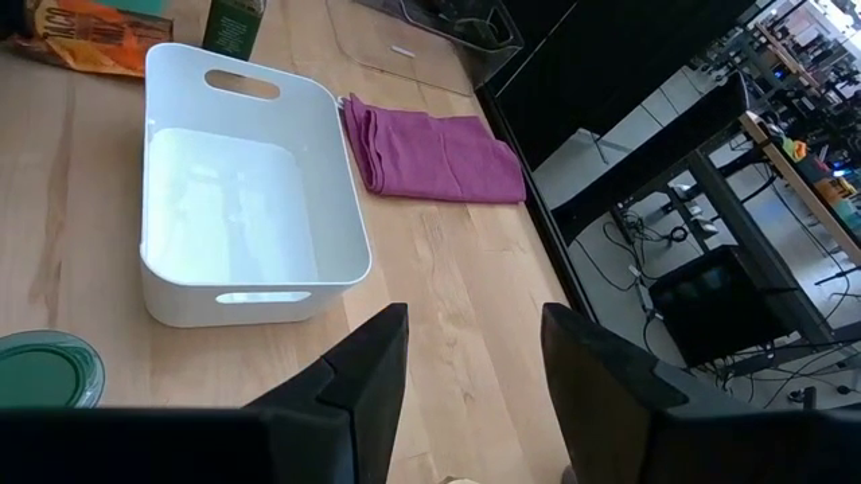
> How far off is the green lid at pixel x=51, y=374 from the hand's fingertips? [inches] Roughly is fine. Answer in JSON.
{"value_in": 7}
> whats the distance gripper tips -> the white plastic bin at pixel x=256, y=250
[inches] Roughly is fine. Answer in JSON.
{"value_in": 11}
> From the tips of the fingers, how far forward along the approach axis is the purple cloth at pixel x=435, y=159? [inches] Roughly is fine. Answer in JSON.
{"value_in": 17}
